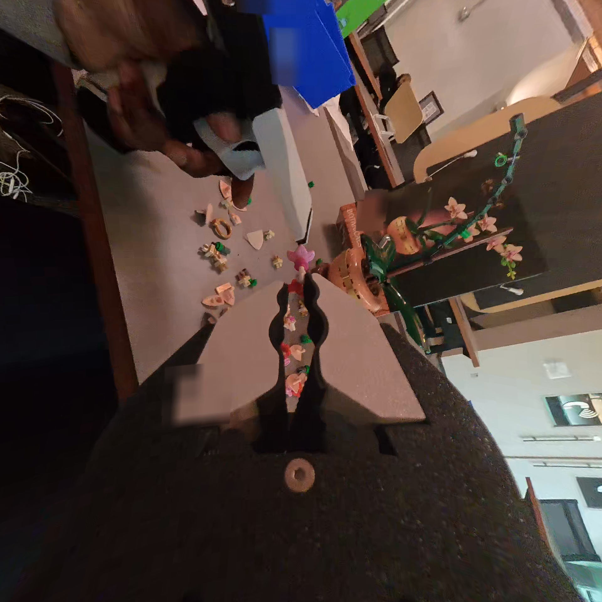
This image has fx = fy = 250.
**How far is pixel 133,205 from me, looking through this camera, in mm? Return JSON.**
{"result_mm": 170}

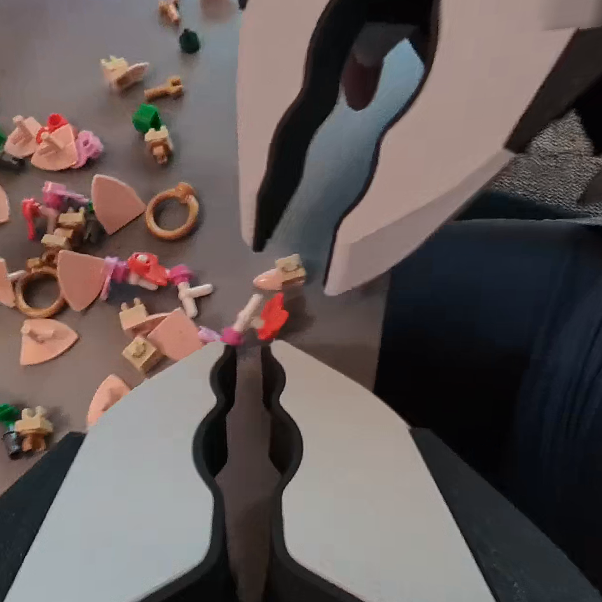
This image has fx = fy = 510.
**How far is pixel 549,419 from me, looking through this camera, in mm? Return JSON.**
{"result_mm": 250}

